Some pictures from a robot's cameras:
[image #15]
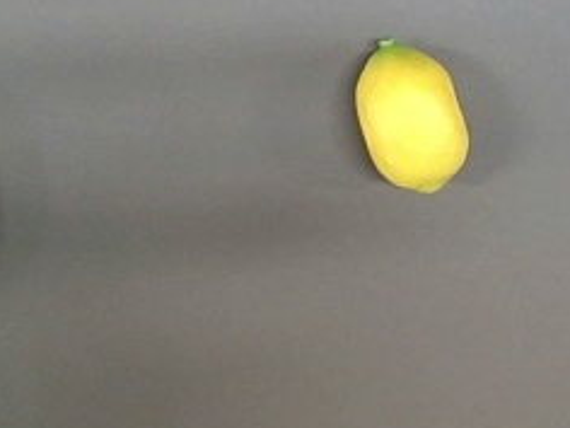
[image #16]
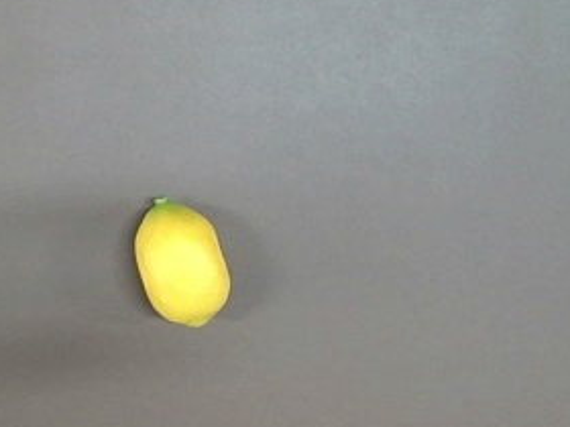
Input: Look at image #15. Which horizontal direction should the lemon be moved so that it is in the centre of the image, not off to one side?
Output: left
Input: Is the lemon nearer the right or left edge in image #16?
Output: left
